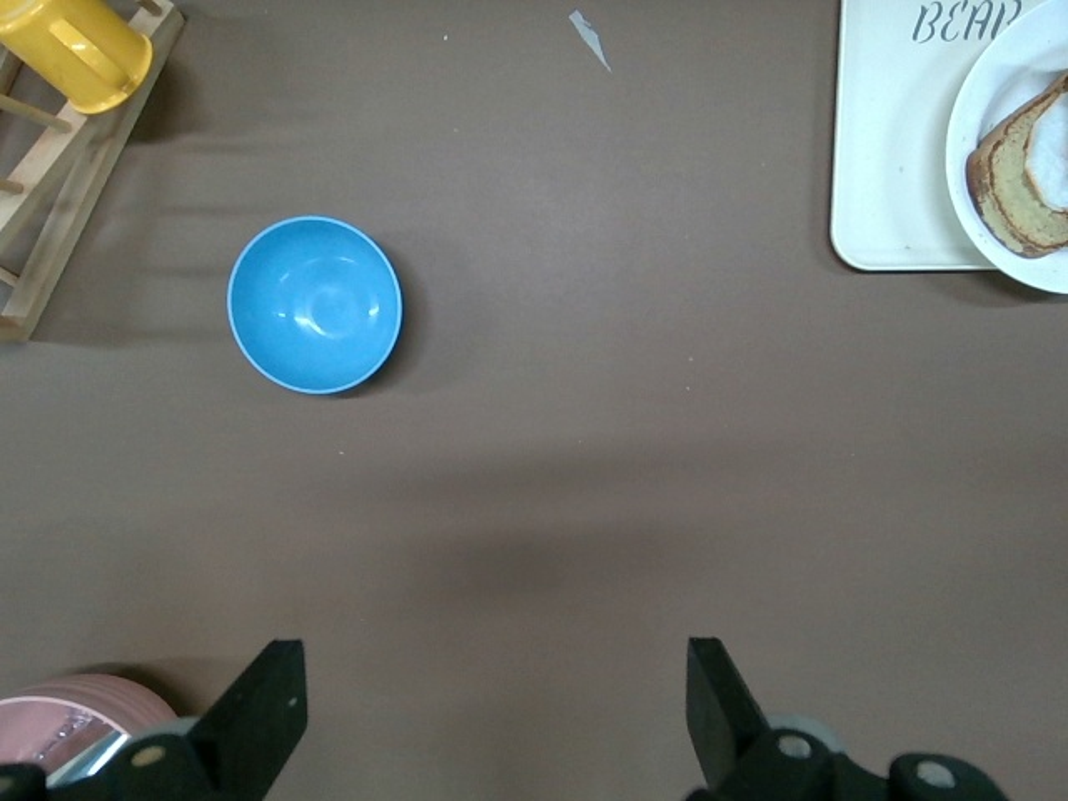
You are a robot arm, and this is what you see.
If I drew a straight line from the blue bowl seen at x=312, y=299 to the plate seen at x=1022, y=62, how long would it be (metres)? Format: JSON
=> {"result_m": 0.605}
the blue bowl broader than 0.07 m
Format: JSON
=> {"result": true}
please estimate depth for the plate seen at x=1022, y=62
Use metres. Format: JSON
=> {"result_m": 0.516}
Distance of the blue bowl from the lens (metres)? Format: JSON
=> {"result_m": 0.534}
